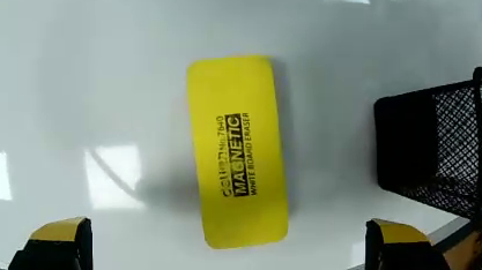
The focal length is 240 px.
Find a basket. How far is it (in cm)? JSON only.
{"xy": [416, 124], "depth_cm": 12.0}
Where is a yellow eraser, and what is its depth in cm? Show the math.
Location: (231, 96)
Edges: (196, 156), (279, 147)
Size in the image = sqrt((279 - 196)^2 + (156 - 147)^2) = 83 px
Actual size: about 4.6 cm
Depth = focal length * actual size / size in the image = 240 * 4.6 / 83 = 13.3 cm
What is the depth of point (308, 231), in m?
0.16
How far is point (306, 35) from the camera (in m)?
0.17
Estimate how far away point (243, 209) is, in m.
0.13
